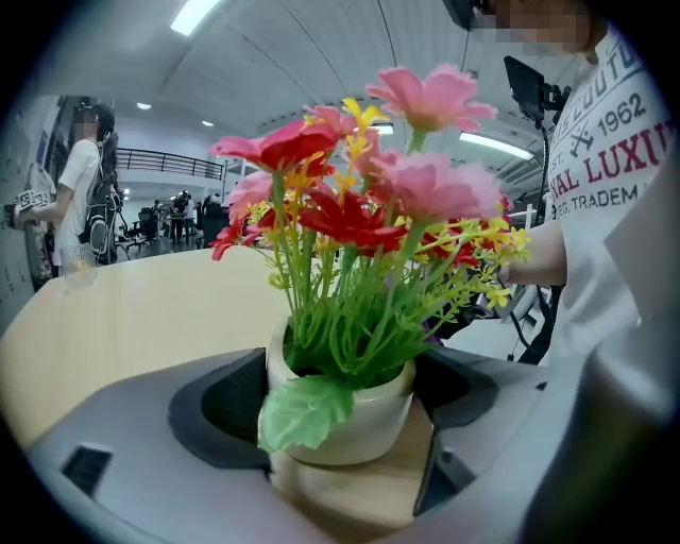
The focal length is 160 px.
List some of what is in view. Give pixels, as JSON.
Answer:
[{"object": "person", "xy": [80, 180]}, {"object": "cream flower pot", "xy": [350, 415]}]

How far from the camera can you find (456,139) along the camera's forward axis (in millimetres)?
2110

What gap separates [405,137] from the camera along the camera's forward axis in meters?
2.521

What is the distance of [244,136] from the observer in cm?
250.4
